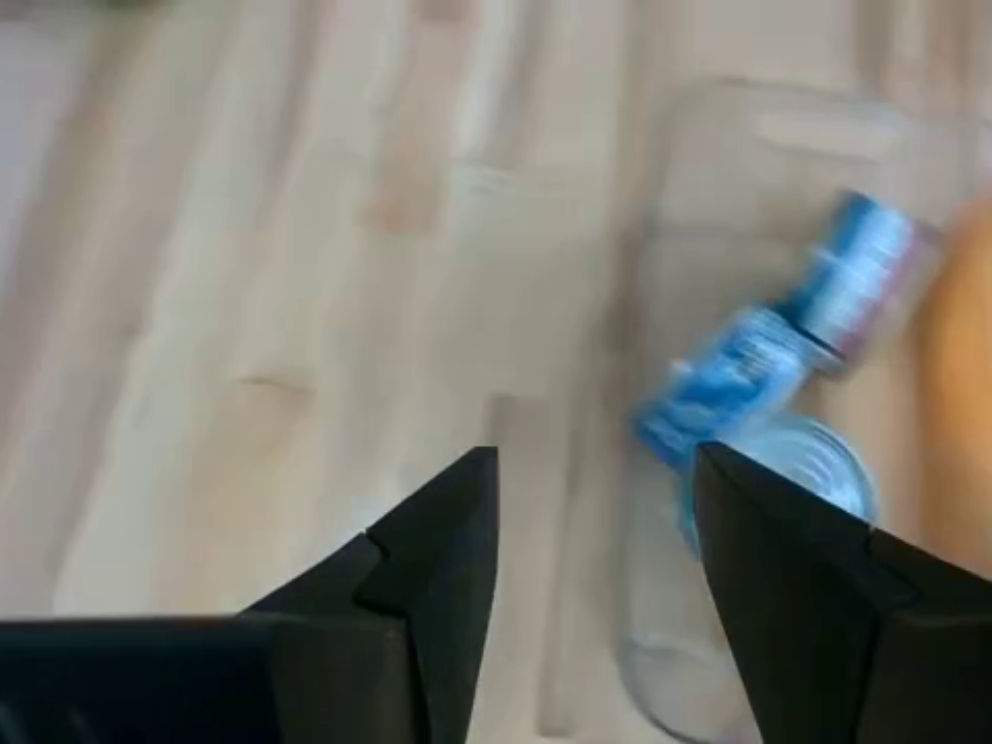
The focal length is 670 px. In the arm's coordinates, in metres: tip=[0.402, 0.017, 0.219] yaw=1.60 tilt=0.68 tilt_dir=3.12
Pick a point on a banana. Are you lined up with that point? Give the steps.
Banana: at (964, 393)
Spot straight below the gripper: (546, 553)
Gap right in the picture ≈ 0.206 m
Gap up in the picture ≈ 0.076 m
Picture right, in the arm's axes = (cos(yaw), sin(yaw)) = (cos(1.60), sin(1.60)) = (-0.029, 1.000)
Picture up, in the arm's axes = (-sin(yaw), cos(yaw)) = (-1.000, -0.029)
Move = gap right · picture right + gap up · picture up = 0.206 · (-0.029, 1.000) + 0.076 · (-1.000, -0.029) = (-0.082, 0.204) m
New position = tip + move = (0.402, 0.017) + (-0.082, 0.204) = (0.320, 0.221) m
Length of the move = √((-0.082)² + 0.204²) = 0.220 m
Lined up (within 0.02 m)? 0.220 ≥ 0.02, so no
